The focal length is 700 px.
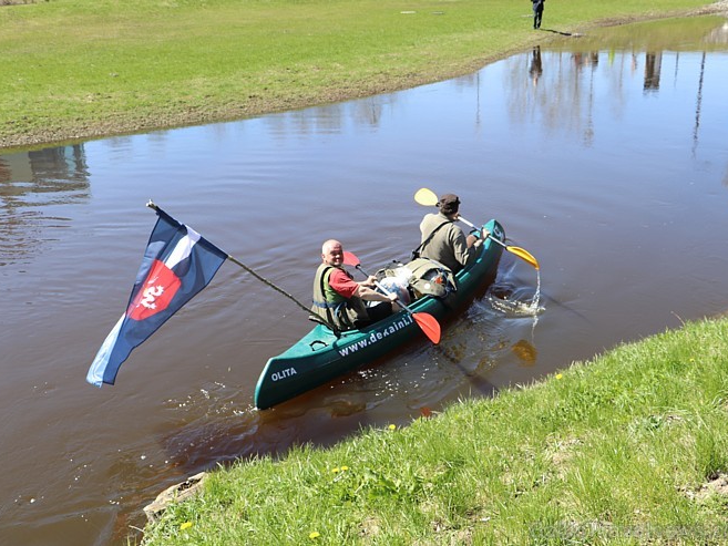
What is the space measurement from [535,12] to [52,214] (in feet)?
117

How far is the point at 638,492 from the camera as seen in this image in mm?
4441

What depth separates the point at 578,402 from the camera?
6081 mm

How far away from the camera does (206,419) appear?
825cm

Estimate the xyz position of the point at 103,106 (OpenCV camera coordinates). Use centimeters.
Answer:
(-917, -585, 2488)

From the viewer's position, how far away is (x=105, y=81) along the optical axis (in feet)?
91.7

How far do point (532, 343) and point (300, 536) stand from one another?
566cm

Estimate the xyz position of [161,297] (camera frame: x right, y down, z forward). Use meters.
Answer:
(-2.20, 0.27, 7.68)

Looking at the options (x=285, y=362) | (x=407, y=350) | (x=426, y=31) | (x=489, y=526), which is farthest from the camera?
(x=426, y=31)

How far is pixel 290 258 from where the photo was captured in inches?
497

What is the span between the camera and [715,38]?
1521 inches

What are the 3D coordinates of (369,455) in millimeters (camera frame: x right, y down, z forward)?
(46, 1521, 5863)

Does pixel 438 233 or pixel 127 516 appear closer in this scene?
pixel 127 516

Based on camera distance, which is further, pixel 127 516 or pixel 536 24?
pixel 536 24

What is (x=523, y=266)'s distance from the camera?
12.5 meters

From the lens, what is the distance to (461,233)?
10872 millimetres

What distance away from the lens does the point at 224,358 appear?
31.2 ft

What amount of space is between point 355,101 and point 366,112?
7.51ft

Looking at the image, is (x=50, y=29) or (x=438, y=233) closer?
(x=438, y=233)

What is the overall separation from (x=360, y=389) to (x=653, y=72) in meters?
26.0

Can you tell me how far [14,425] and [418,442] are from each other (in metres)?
4.91

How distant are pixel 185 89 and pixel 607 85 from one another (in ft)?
53.9

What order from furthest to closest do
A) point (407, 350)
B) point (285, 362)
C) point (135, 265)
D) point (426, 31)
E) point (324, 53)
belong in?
1. point (426, 31)
2. point (324, 53)
3. point (135, 265)
4. point (407, 350)
5. point (285, 362)
